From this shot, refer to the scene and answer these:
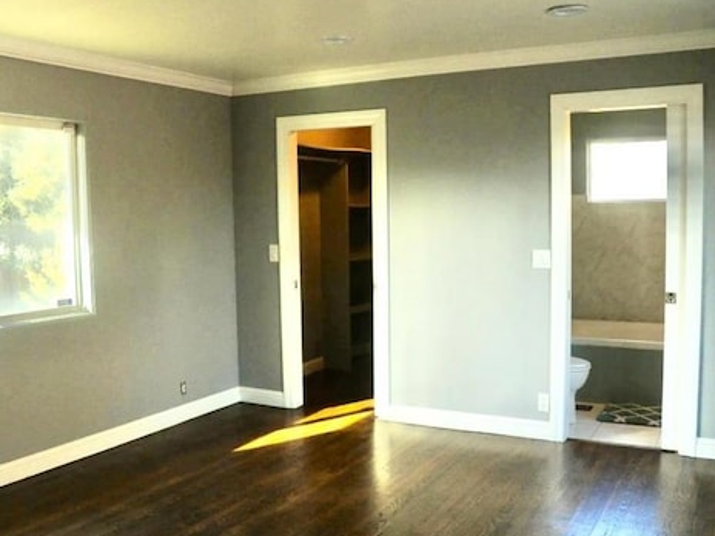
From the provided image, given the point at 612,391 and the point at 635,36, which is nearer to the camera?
the point at 635,36

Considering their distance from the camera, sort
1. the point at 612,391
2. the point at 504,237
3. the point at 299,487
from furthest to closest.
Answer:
the point at 612,391 > the point at 504,237 > the point at 299,487

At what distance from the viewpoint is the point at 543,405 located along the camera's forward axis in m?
4.63

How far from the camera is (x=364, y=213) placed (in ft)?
23.0

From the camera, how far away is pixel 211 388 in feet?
17.9

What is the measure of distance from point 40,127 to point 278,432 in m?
2.41

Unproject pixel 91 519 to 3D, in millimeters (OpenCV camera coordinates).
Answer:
(-1276, 1209, 3536)

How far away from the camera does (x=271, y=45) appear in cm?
415

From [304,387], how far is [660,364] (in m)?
2.74

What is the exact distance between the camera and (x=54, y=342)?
13.9 feet

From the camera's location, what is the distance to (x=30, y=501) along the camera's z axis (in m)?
3.76

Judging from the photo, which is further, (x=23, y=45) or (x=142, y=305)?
(x=142, y=305)

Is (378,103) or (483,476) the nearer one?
(483,476)

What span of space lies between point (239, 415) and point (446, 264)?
6.13 ft

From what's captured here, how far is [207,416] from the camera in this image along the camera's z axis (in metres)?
5.30

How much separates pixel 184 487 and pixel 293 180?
2.37 meters

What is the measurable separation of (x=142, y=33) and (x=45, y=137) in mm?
971

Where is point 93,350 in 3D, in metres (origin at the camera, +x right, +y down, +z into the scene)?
(-1.61, 0.50, 4.47)

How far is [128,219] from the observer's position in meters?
4.69

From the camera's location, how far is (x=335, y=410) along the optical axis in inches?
213

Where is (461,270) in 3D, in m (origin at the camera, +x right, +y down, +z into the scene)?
(0.67, 0.01, 4.79)

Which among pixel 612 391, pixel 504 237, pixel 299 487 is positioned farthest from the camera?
pixel 612 391

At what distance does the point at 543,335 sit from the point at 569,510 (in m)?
1.27
